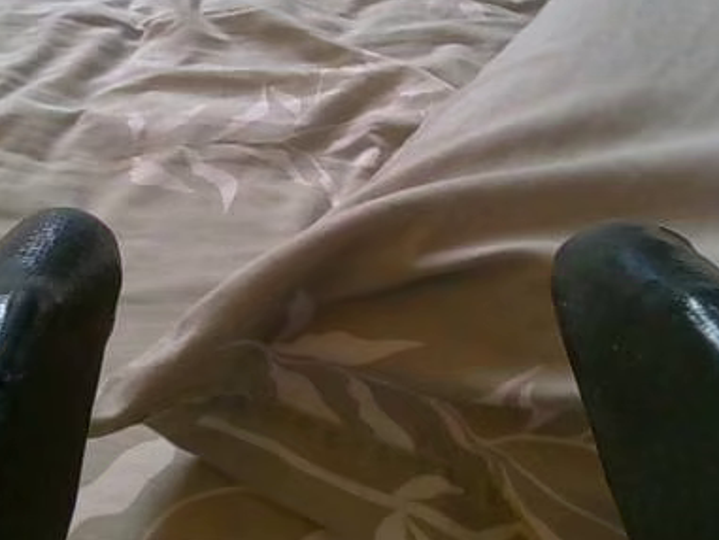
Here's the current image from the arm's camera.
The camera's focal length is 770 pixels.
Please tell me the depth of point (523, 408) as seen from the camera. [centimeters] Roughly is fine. Its depth is about 23 cm.
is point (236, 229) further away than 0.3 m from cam yes
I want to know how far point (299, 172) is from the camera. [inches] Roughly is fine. Somewhere near 16 in.
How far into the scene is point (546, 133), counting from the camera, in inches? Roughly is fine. It's roughly 10 in from the lens.
